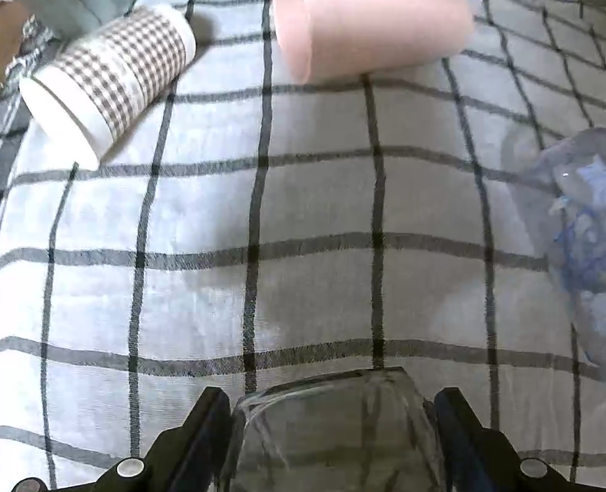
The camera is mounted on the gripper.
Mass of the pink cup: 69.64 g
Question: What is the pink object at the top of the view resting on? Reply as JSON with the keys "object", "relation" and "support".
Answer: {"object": "pink cup", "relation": "on", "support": "checked cloth"}

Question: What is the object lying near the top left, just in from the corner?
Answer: A checked paper cup

Question: Is it more than 5 inches from the camera to the checked cloth at [274, 223]? Write 1 for yes and 0 for no.
Answer: 1

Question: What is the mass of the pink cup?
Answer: 69.64 g

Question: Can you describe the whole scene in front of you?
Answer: I'm looking down at a white cloth with dark grey grid lines. A paper cup with a small checked pattern lies on its side at the upper left, a pink cup lies at the top, and a clear plastic item with blue and white markings is at the right edge. My gripper, with black parts and a clear piece between them, is at the bottom.

